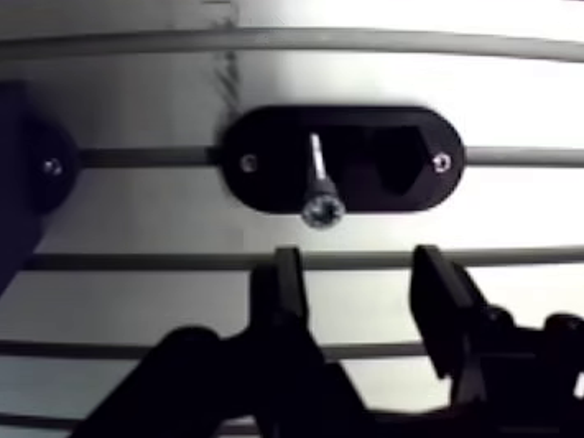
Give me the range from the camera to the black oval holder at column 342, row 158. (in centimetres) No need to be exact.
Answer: The black oval holder at column 342, row 158 sits about 26 centimetres away.
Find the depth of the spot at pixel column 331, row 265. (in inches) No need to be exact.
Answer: It's about 12 inches away.
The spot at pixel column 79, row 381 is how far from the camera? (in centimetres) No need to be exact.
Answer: Close to 31 centimetres.
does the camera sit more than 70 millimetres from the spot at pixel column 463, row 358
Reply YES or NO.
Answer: YES
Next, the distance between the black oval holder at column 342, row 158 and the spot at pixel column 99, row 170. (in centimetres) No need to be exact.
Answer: Roughly 11 centimetres in a straight line.
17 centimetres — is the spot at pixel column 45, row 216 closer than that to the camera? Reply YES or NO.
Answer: NO
